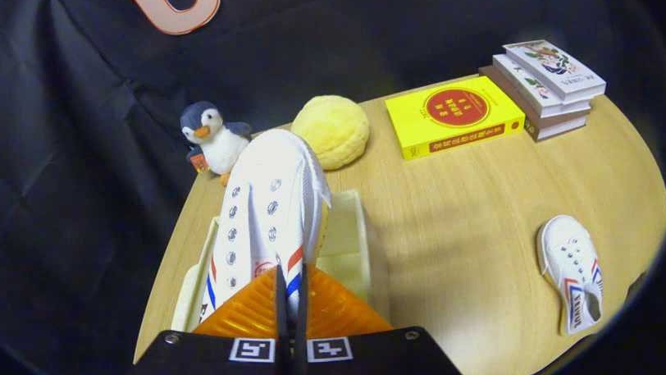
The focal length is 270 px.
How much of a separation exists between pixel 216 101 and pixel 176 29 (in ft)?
1.029

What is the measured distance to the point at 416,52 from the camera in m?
0.621

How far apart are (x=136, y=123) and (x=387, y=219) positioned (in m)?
0.917

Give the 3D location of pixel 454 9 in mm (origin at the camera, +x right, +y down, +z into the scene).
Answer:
(345, -502, 499)

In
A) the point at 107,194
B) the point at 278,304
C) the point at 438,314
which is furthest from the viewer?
the point at 107,194

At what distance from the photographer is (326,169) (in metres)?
0.535

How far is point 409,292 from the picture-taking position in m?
0.340

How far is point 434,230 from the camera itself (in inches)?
15.53

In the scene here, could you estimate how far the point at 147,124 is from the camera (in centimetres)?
79.4

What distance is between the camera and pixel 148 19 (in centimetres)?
51.0

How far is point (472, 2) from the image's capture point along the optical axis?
470mm

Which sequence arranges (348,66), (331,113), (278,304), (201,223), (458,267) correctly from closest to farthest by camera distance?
(278,304)
(458,267)
(331,113)
(201,223)
(348,66)

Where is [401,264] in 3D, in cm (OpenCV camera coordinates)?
(10.3, 13.0, 37.5)

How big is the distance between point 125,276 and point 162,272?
531 millimetres

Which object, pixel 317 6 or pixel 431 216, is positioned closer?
pixel 431 216

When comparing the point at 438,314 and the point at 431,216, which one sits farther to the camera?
the point at 431,216

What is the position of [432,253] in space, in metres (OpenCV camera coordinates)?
(0.148, 0.113, 0.370)

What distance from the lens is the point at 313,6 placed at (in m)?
0.528

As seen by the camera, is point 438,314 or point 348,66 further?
point 348,66

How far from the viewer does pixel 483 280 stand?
1.020 feet

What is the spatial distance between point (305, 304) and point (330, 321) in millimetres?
15

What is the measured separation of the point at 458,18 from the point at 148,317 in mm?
1074

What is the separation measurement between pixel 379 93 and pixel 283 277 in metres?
0.724
